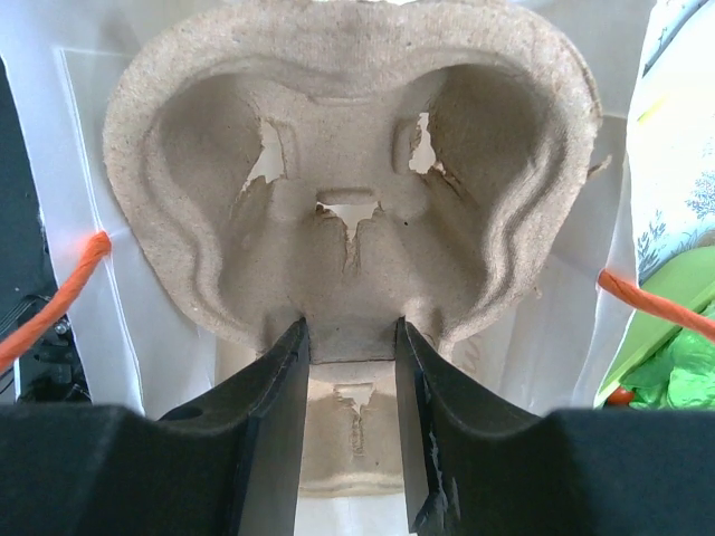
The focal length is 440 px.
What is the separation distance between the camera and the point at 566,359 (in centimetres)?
15.1

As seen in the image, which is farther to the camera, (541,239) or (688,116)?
(688,116)

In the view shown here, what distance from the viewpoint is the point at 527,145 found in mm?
102

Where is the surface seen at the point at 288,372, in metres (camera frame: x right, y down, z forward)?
(-0.016, 0.022, 0.099)

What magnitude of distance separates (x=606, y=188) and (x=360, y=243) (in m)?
0.074

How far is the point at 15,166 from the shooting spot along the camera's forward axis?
0.313 meters

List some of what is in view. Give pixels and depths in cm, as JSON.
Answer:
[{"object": "brown pulp cup carrier", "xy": [346, 190], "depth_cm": 14.2}]

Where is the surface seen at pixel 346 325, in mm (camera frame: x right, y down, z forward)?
(-4, 17, 146)

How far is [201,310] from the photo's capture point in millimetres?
127

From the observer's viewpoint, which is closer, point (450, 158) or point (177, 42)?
point (177, 42)

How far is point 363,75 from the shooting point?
0.088m

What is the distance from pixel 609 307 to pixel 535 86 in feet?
0.247

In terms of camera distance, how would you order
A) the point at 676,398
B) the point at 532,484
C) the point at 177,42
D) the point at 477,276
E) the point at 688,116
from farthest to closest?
the point at 688,116, the point at 676,398, the point at 477,276, the point at 177,42, the point at 532,484

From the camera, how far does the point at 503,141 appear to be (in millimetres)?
108

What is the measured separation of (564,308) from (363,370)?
0.070m

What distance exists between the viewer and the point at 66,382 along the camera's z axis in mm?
378

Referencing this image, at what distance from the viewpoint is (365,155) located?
5.29 inches

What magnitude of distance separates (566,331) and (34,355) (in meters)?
0.421
